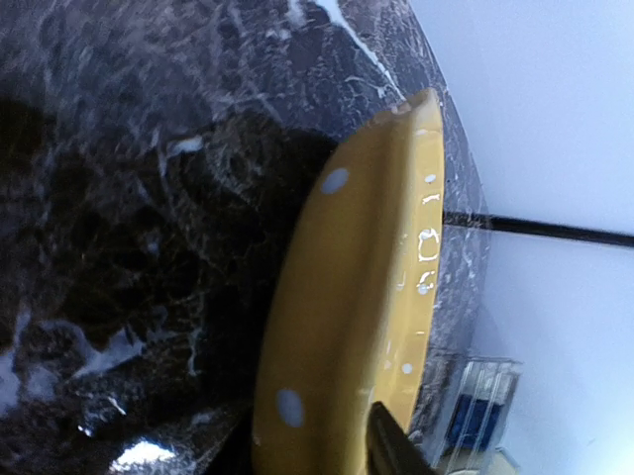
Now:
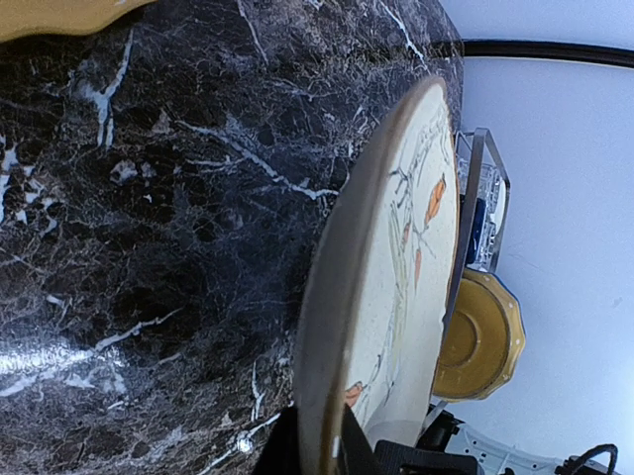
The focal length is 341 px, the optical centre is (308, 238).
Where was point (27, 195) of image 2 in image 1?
out of view
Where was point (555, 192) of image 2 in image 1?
[550, 359]
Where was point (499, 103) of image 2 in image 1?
[513, 279]
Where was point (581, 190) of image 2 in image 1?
[572, 357]
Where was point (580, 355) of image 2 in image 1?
out of view
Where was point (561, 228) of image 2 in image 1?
[551, 388]
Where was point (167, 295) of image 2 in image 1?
out of view
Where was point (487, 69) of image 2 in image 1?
[507, 246]
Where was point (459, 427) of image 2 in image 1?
out of view
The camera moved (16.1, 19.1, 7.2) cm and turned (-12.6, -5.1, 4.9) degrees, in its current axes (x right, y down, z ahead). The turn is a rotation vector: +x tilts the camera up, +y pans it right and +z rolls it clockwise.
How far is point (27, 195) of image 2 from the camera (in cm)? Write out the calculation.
Match in image 1: out of view, so can't triangulate
Depth ≈ 12.8 cm
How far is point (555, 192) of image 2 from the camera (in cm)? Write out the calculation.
Match in image 1: (550, 359)
Lens distortion: too large to triangulate
Depth ≈ 55.6 cm
